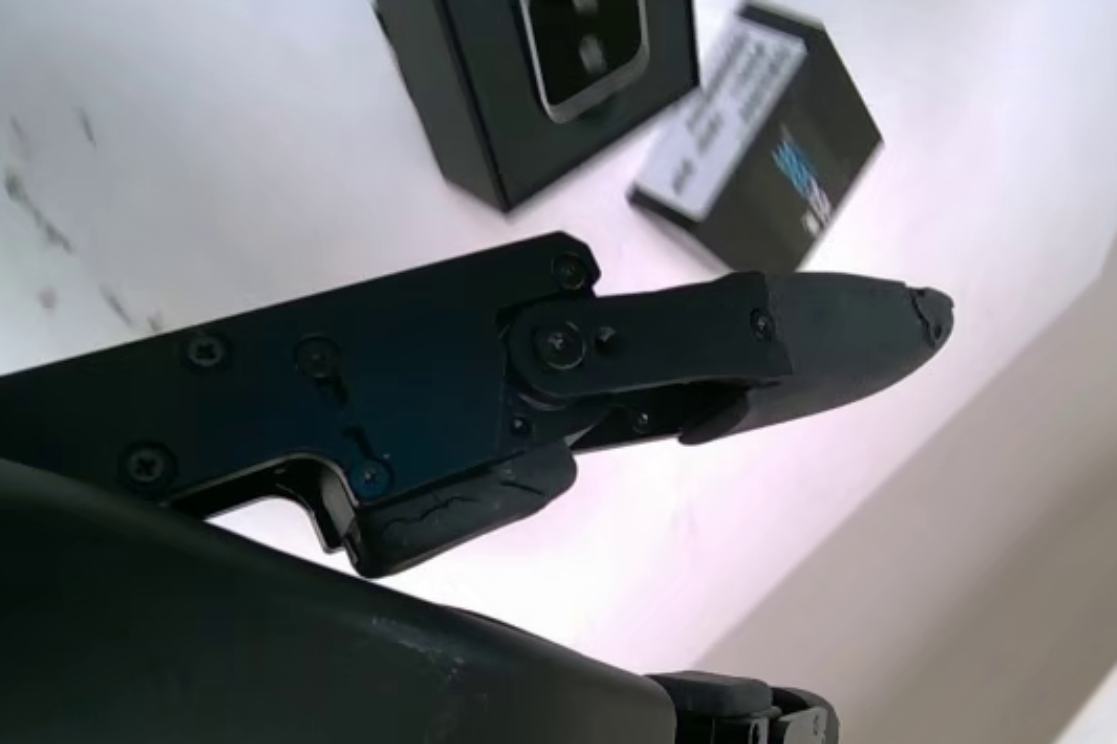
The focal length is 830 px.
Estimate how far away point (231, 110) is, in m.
0.222
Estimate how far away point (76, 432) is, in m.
0.068
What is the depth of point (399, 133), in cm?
25.5
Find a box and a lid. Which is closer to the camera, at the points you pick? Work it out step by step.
Box: pixel (556, 55), depth ~ 23.4 cm
Lid: pixel (757, 149), depth ~ 32.1 cm
Depths: 23.4 < 32.1
Closer: box
